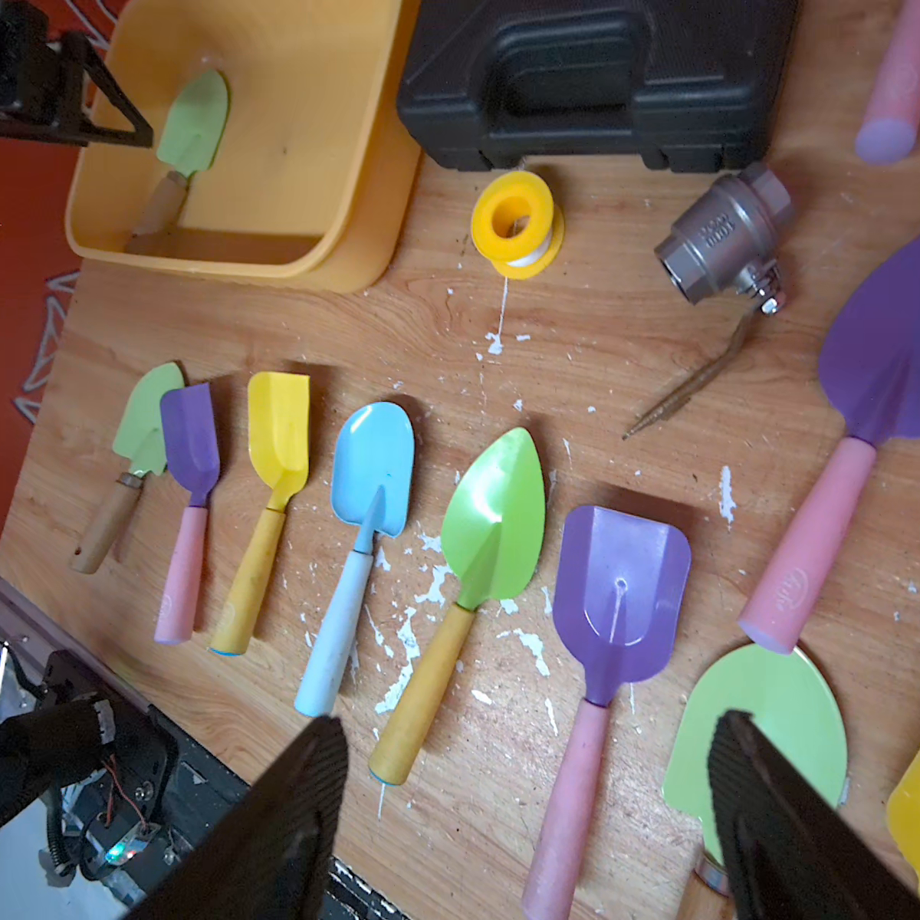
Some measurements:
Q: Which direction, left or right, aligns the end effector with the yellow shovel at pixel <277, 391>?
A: Left.
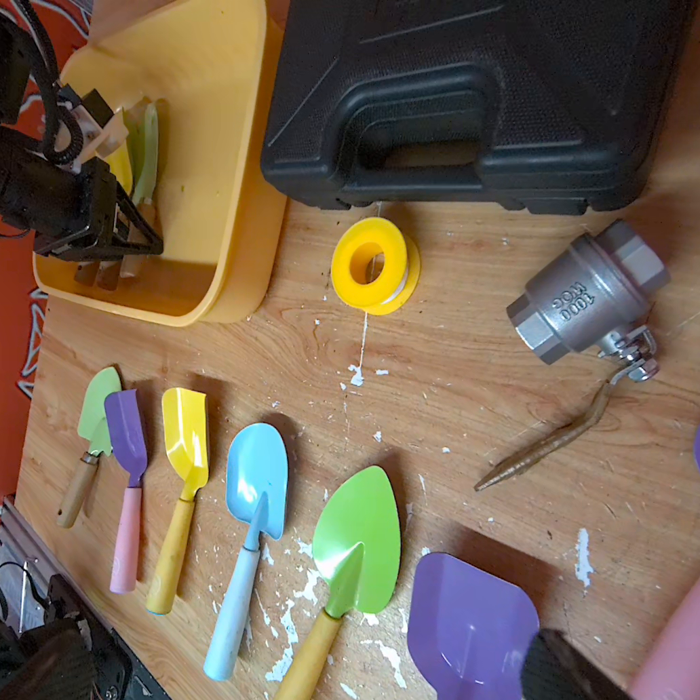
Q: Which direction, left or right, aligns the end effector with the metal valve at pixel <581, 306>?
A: Right.
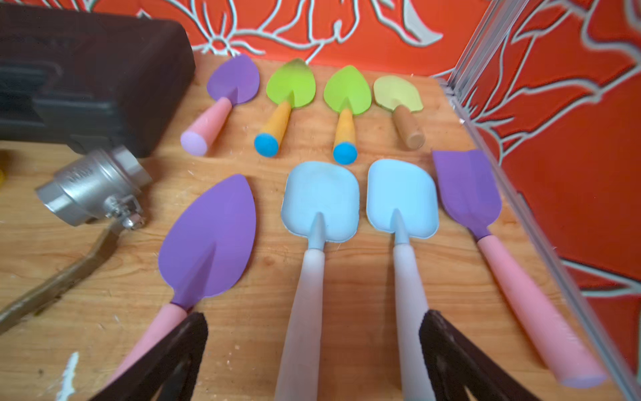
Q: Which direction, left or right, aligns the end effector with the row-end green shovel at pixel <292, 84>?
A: Left.
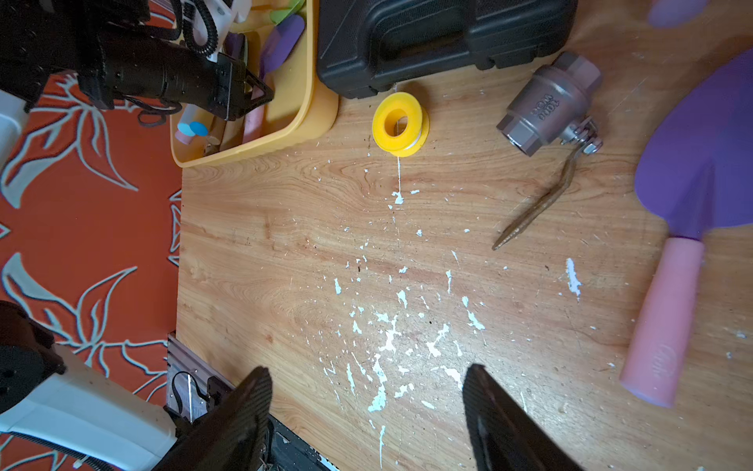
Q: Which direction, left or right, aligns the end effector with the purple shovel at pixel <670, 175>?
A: Right.
